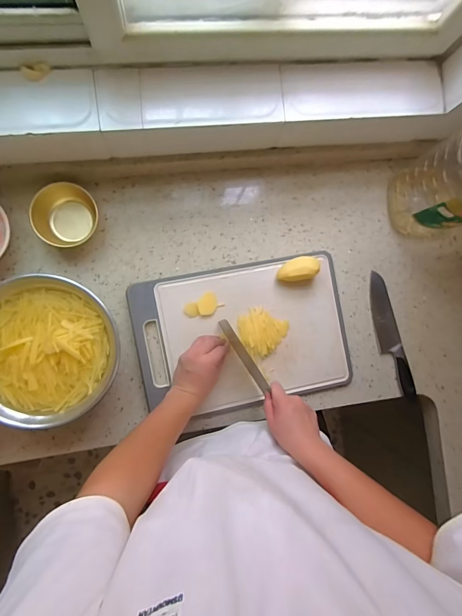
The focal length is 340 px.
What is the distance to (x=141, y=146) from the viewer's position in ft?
1.987

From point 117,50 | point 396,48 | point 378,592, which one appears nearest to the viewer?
point 378,592

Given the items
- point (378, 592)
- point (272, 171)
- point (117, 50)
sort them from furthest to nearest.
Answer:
point (272, 171)
point (117, 50)
point (378, 592)

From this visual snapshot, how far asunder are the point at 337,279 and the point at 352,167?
0.237 m

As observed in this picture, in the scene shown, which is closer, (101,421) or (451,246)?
(101,421)

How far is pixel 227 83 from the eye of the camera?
56.5 cm

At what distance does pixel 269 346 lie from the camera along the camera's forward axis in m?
0.683

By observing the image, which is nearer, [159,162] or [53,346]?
[53,346]

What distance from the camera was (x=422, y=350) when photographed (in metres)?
0.752

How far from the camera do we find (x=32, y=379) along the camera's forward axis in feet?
1.902

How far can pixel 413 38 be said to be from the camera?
1.783 ft

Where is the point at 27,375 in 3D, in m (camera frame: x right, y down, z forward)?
(-0.347, 0.114, 0.577)

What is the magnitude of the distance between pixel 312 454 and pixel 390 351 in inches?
12.38

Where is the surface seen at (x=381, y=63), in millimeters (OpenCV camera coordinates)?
(255, -413, 573)

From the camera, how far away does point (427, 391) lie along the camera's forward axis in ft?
2.476

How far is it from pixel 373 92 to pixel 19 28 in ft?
1.814

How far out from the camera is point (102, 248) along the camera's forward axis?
0.663 metres

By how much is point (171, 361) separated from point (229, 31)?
55.2cm

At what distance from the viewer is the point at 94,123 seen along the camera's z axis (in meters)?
0.528

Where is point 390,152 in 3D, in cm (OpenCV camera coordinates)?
(33.2, -32.3, 70.4)

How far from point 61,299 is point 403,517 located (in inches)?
23.95

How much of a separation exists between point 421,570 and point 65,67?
0.756 m
